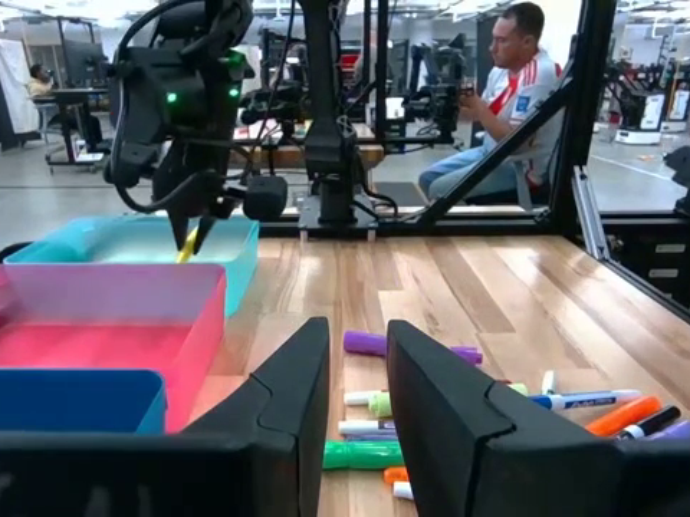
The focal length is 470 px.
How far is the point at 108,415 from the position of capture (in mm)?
309

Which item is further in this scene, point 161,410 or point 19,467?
point 161,410

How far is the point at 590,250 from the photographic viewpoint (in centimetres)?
65.5

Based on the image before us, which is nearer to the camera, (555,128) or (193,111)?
(193,111)

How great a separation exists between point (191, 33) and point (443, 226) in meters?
0.458

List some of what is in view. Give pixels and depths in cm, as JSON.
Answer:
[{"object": "table", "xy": [522, 287], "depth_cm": 53.1}]

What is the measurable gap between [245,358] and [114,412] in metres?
0.117

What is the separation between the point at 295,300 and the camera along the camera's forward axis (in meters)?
0.499

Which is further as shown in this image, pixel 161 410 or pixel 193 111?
pixel 193 111

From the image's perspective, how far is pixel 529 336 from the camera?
1.433ft

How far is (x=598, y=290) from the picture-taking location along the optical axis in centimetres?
53.2

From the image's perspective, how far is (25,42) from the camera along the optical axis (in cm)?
375.7

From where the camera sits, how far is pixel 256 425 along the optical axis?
0.059 m

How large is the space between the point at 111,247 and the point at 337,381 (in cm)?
44.2

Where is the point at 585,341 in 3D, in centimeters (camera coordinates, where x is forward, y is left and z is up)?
(43.0, -21.8, -7.5)

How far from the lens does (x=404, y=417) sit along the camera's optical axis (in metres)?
0.091

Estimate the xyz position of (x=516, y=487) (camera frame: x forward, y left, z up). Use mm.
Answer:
(53, -19, -26)

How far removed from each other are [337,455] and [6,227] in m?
3.366
